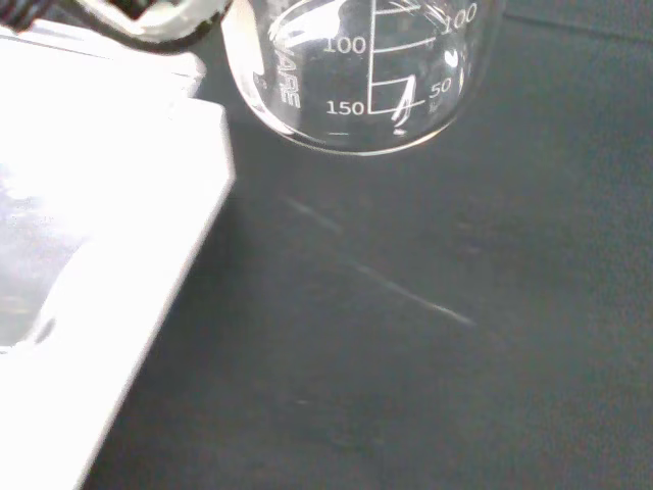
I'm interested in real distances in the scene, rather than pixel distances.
[INFO] distance from pixel (x=170, y=190) to pixel (x=637, y=128): 27.8 centimeters
[INFO] camera distance pixel (x=505, y=19) minus pixel (x=267, y=433): 18.4 centimeters
[INFO] spatial distance pixel (x=274, y=173) to pixel (x=111, y=185): 8.5 centimeters
[INFO] nearer the camera, pixel (x=170, y=190) or pixel (x=274, y=173): Pixel (x=170, y=190)
[INFO] pixel (x=637, y=128) distance from lens: 37.5 centimeters
[INFO] pixel (x=505, y=19) / pixel (x=267, y=433) distance: 33.3 centimeters
[INFO] pixel (x=343, y=407)/pixel (x=111, y=185) closer to camera: Pixel (x=343, y=407)
